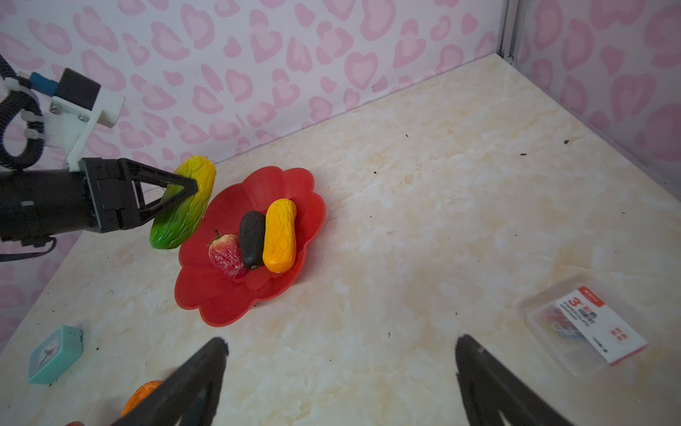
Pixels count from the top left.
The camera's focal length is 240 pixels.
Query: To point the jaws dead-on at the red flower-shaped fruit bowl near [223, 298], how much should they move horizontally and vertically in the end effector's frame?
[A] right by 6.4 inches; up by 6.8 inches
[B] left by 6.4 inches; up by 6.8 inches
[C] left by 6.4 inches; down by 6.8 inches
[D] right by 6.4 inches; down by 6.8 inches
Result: C
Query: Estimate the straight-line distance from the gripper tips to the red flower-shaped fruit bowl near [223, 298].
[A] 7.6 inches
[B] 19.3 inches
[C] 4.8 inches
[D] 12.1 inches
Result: D
